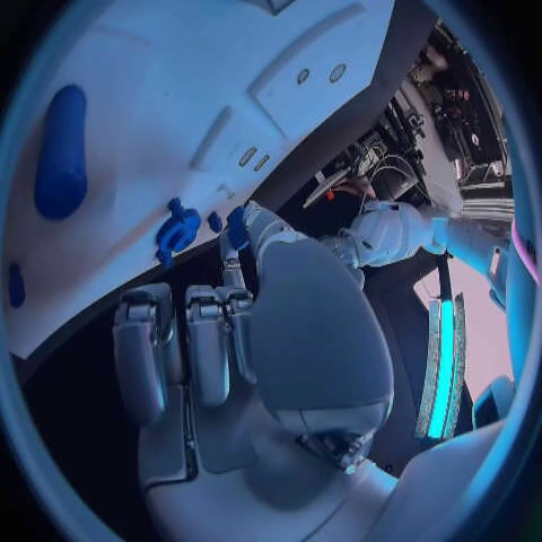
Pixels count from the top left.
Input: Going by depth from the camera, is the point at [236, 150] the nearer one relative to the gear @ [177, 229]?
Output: Yep.
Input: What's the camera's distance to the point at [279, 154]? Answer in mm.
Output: 200 millimetres.
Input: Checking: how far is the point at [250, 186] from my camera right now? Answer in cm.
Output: 24.3 centimetres.
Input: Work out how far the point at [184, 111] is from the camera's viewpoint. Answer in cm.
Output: 6.4 centimetres.
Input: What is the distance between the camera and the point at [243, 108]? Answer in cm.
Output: 9.3 centimetres.
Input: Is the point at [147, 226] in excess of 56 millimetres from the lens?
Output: Yep.
